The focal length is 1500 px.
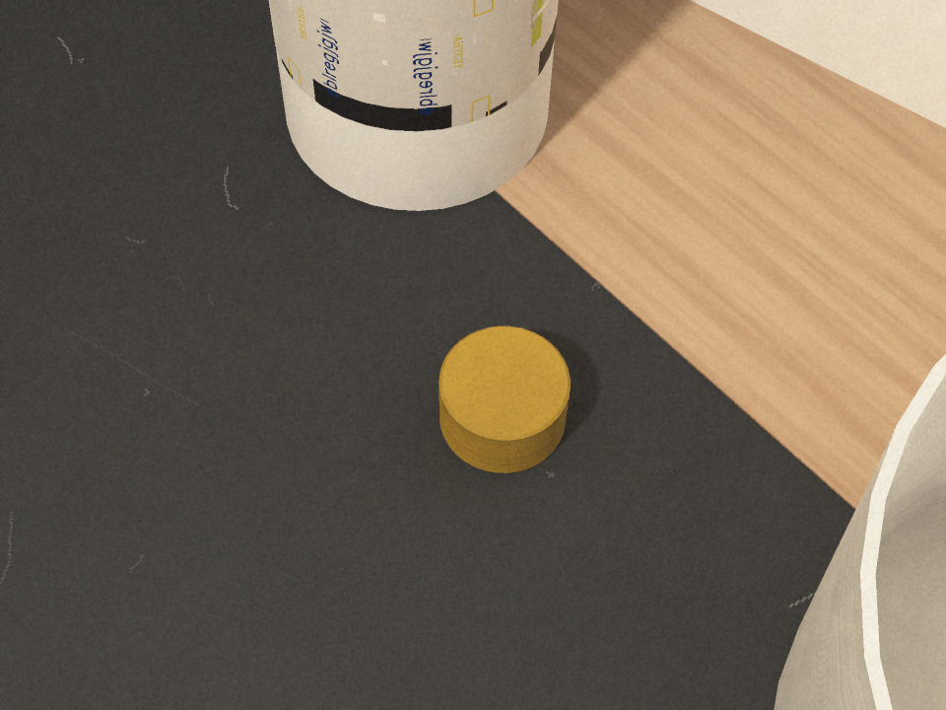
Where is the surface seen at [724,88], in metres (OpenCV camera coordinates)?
(0.085, -0.090, 0.509)

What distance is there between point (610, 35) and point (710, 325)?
0.397 ft

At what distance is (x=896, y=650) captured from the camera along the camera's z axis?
0.404m

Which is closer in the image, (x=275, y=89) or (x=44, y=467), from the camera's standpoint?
(x=44, y=467)

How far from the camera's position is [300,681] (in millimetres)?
402

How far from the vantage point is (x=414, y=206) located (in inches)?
18.85

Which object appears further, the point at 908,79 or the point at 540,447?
the point at 908,79

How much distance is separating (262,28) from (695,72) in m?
0.150

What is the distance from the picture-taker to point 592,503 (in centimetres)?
43.0

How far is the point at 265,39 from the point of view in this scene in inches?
20.39

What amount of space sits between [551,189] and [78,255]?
15.2 centimetres

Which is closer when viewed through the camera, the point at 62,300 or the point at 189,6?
the point at 62,300

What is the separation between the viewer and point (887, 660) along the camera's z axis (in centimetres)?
40.2

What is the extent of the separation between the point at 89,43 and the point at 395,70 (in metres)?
0.146

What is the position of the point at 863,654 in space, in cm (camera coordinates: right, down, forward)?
(7.5, 5.7, 28.8)

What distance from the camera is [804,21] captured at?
1.652 ft

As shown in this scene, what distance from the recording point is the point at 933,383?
318mm
